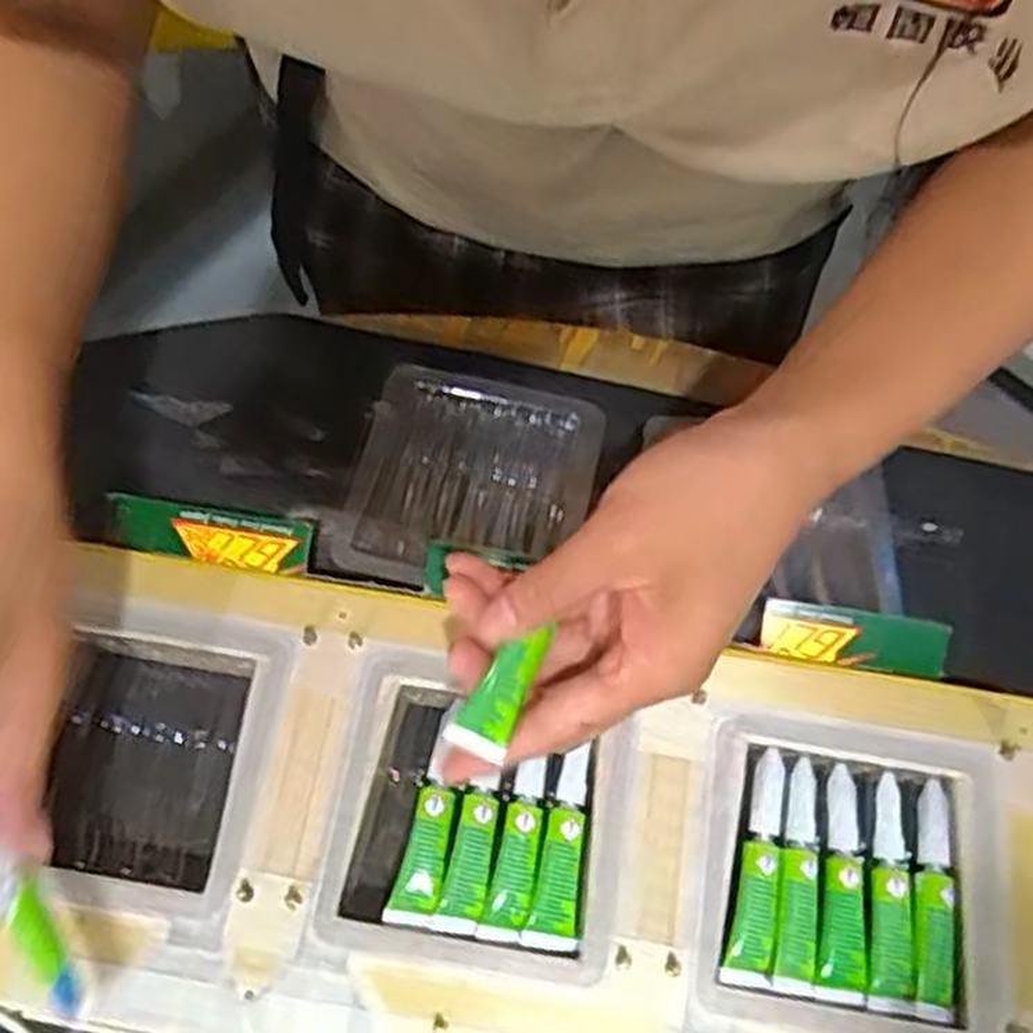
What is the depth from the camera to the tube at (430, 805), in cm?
38.1
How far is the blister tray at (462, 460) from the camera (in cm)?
46.0
